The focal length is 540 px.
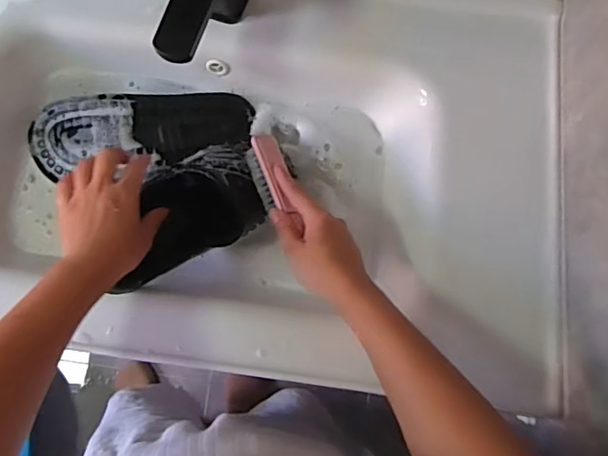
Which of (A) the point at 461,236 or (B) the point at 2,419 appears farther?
(A) the point at 461,236

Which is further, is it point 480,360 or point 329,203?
point 329,203

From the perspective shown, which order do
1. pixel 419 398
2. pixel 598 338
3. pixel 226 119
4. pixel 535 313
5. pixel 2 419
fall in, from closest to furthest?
pixel 2 419 < pixel 419 398 < pixel 598 338 < pixel 535 313 < pixel 226 119

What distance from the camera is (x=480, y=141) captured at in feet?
2.11

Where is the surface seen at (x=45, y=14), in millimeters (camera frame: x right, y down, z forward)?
(-321, -265, 623)

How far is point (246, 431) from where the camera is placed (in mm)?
525

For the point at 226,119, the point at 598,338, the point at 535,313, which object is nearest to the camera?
the point at 598,338

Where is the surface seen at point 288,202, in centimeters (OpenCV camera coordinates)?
(-1.7, -2.9, 57.3)

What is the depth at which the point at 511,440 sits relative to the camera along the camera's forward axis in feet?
1.30

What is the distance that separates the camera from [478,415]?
41.0 centimetres

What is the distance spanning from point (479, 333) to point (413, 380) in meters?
0.19

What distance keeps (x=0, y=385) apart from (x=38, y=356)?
0.04 metres

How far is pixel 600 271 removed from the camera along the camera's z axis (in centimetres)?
53.5

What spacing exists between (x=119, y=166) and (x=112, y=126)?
0.362ft

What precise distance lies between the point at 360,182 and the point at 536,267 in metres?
0.21

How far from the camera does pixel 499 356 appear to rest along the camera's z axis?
0.60m

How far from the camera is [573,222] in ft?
1.99

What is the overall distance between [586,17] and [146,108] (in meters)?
0.51

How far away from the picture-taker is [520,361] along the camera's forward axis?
59.3cm

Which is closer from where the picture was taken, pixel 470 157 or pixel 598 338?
pixel 598 338

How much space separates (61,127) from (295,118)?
28.6 centimetres

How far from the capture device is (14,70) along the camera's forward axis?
1.975 ft

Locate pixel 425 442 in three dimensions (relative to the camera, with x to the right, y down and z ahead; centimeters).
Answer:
(8.8, 15.7, 42.5)
